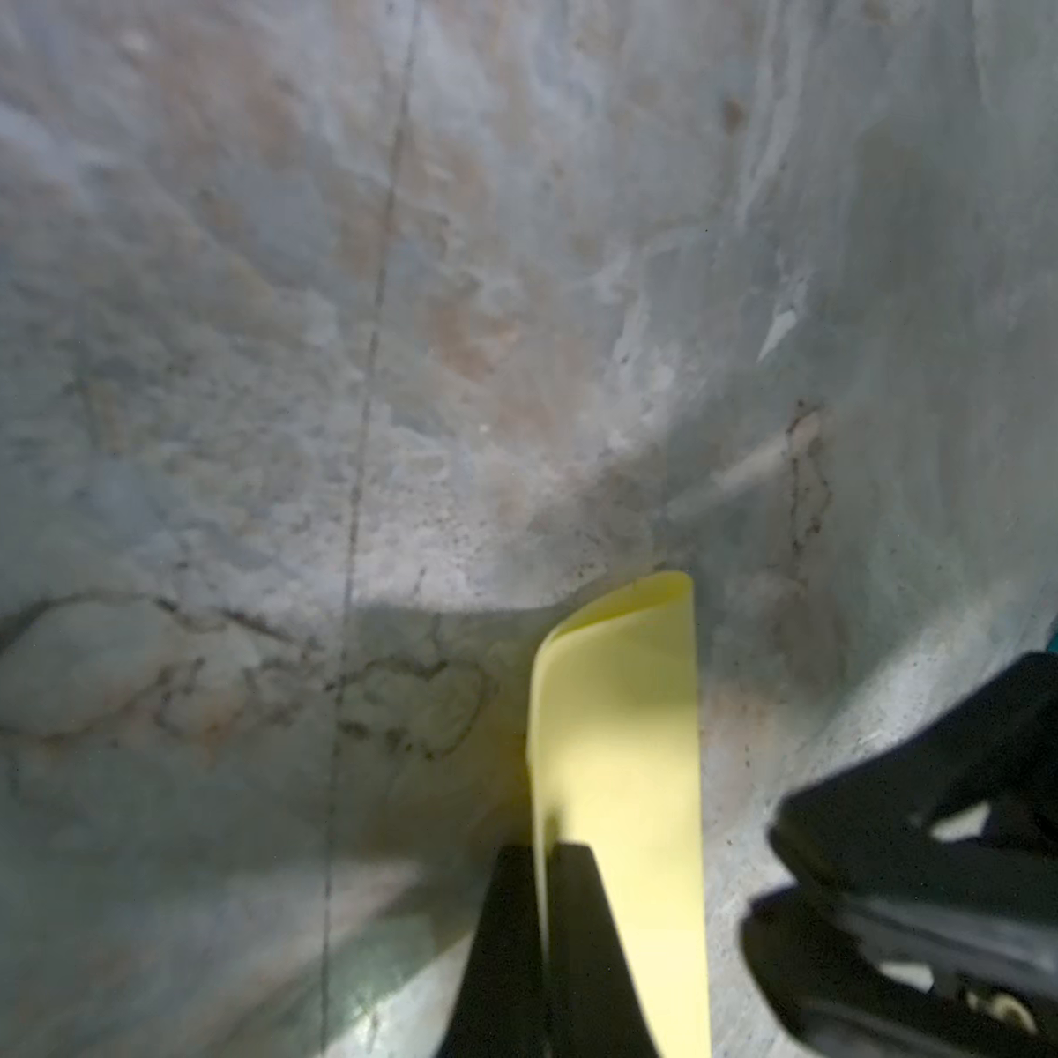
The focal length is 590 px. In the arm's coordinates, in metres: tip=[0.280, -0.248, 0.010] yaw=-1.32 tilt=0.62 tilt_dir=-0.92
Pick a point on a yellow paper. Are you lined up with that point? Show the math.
Yellow paper: pixel (623, 733)
Spot straight below the gripper: (528, 854)
Gap right in the picture ≈ 0.019 m
Gap up in the picture ≈ 0.015 m
Picture right, in the arm's axes = (cos(yaw), sin(yaw)) = (cos(-1.32), sin(-1.32)) = (0.248, -0.969)
Picture up, in the arm's axes = (-sin(yaw), cos(yaw)) = (0.969, 0.248)
Move = gap right × picture right + gap up × picture up = 0.019 × (0.248, -0.969) + 0.015 × (0.969, 0.248) = (0.019, -0.015) m
Target = tip + move = (0.280, -0.248) + (0.019, -0.015) = (0.299, -0.263) m
Distance to move = √(0.019² + (-0.015)²) = 0.024 m
Lined up (within 0.02 m)? 0.024 ≥ 0.02, so no
